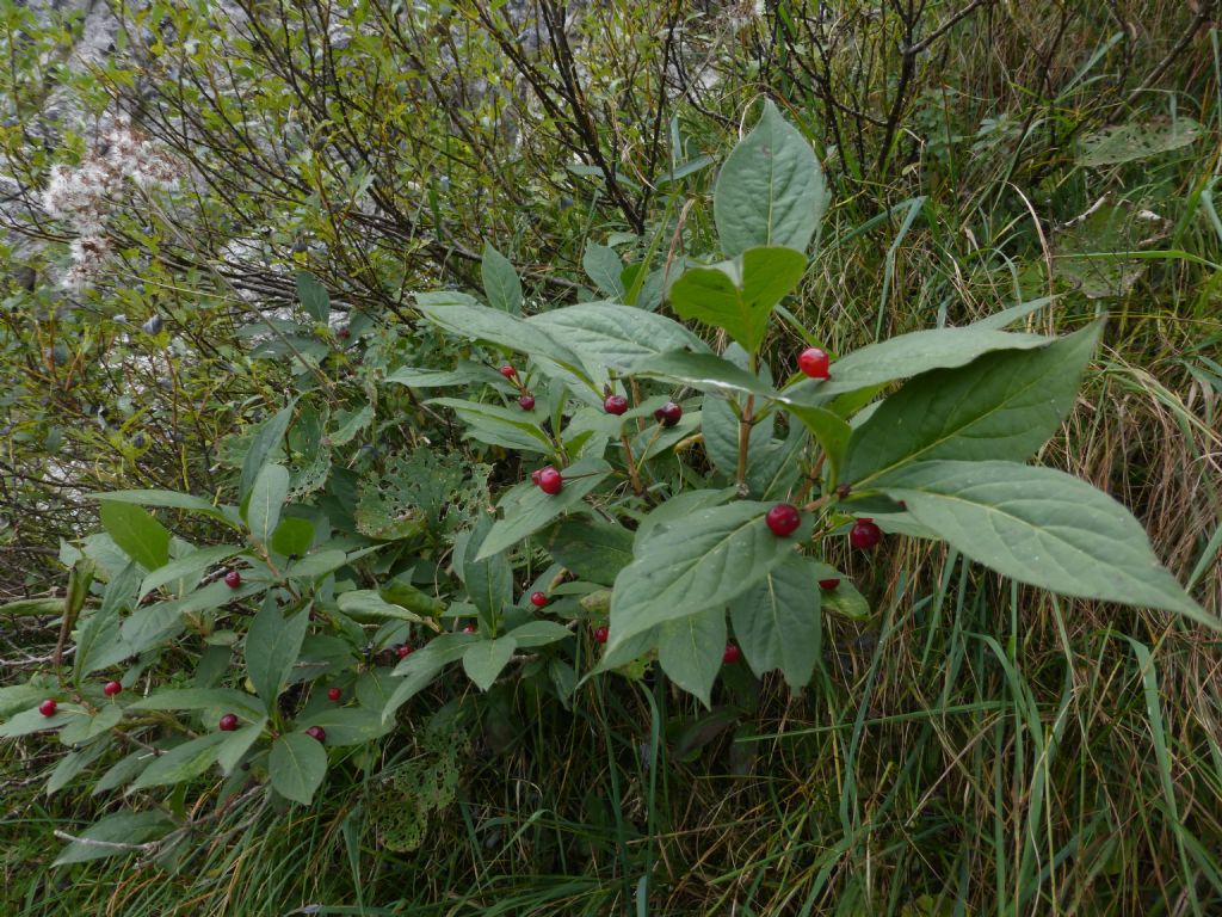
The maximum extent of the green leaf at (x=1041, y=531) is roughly 11 centimeters.
